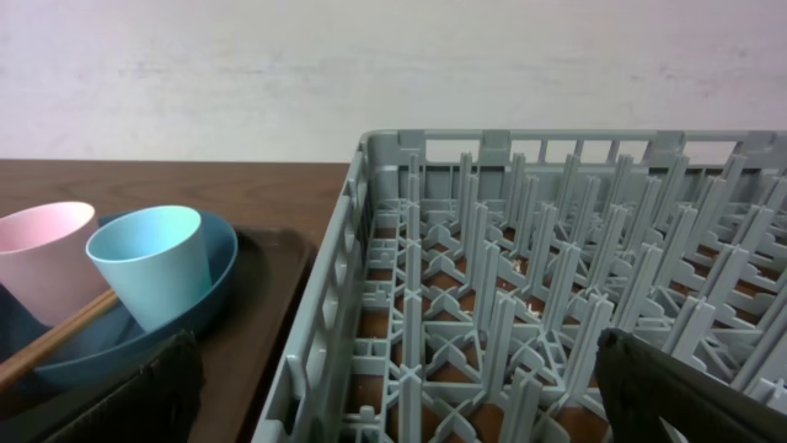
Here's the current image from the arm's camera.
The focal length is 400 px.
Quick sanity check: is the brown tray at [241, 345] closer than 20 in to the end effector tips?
yes
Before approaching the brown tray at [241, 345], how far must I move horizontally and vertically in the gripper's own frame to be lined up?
4.7 in to the left; 5.9 in down
